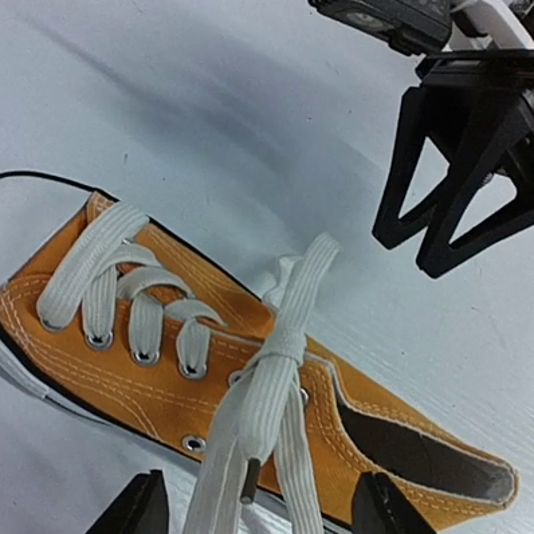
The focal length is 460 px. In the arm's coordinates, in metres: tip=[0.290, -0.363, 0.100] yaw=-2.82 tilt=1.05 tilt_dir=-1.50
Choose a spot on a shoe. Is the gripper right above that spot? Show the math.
Shoe: at (97, 309)
Going straight down, the gripper lands at: (229, 495)
Offset right in the image ≈ -0.042 m
Offset up in the image ≈ 0.057 m
Image right, in the arm's axes = (cos(yaw), sin(yaw)) = (cos(-2.82), sin(-2.82)) = (-0.949, -0.316)
Image up, in the arm's axes = (-sin(yaw), cos(yaw)) = (0.316, -0.949)
Move = offset right × image right + offset up × image up = -0.042 × (-0.949, -0.316) + 0.057 × (0.316, -0.949) = (0.058, -0.041) m
Goal = tip + move = (0.290, -0.363) + (0.058, -0.041) = (0.348, -0.404) m
Length of the move = √(0.058² + (-0.041)²) = 0.071 m
Lined up (within 0.02 m)? 0.071 ≥ 0.02, so no
